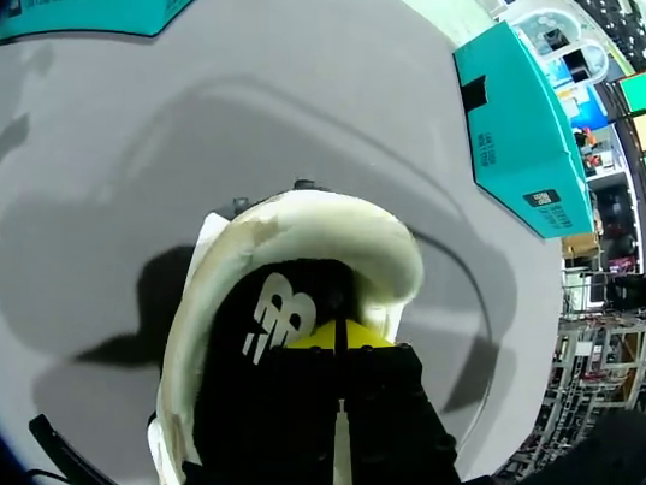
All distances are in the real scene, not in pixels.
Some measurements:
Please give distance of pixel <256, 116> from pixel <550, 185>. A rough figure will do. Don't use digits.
three hundred sixty-three millimetres
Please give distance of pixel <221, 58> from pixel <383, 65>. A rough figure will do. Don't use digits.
one hundred eighty-four millimetres
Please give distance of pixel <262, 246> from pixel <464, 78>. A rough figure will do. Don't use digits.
four hundred forty-four millimetres
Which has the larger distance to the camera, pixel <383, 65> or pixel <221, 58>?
pixel <383, 65>
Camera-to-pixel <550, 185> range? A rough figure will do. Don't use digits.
two hundred thirty-six millimetres
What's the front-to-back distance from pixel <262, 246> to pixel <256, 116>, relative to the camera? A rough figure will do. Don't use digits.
ninety-nine millimetres
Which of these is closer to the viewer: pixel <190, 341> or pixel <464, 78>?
pixel <190, 341>
